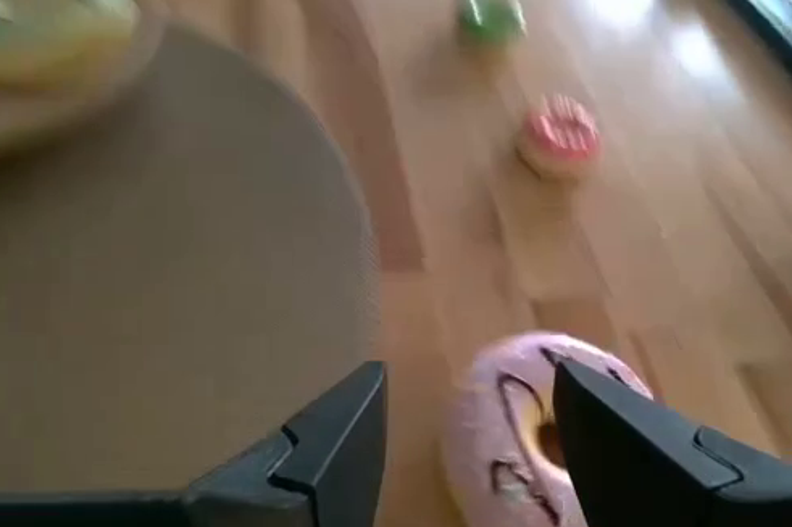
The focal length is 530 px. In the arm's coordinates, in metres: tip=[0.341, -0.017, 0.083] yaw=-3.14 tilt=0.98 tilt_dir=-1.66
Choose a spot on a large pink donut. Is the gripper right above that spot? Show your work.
Large pink donut: pixel (510, 460)
Going straight down, the gripper lands at: (421, 499)
Offset right in the picture ≈ 0.025 m
Offset up in the picture ≈ 0.005 m
Picture right, in the arm's axes = (cos(yaw), sin(yaw)) = (cos(-3.14), sin(-3.14)) = (-1.000, -0.002)
Picture up, in the arm's axes = (-sin(yaw), cos(yaw)) = (0.002, -1.000)
Move = offset right * picture right + offset up * picture up = 0.025 * (-1.000, -0.002) + 0.005 * (0.002, -1.000) = (-0.025, -0.005) m
Goal = tip + move = (0.341, -0.017) + (-0.025, -0.005) = (0.316, -0.022) m
Length of the move = sqrt((-0.025)^2 + (-0.005)^2) = 0.025 m
Lined up (within 0.02 m)? 0.025 >= 0.02, so no
